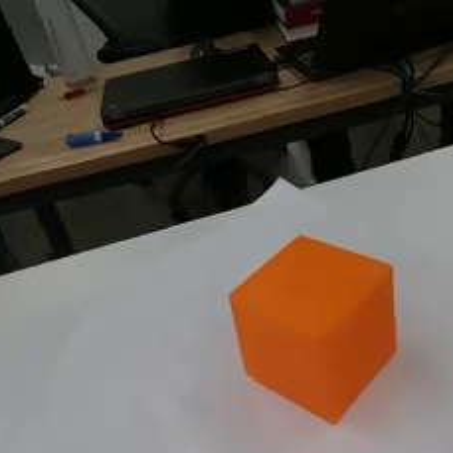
<question>How far should the jaws open to grab the cube? A rough figure will do.</question>
<answer>0.07 m</answer>
<question>Depth-wise, which is further back, the cube or the paper?</question>
<answer>The paper</answer>
<question>Tell me the distance from the camera to the wooden desk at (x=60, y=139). A rough figure will do.</question>
<answer>1.22 m</answer>
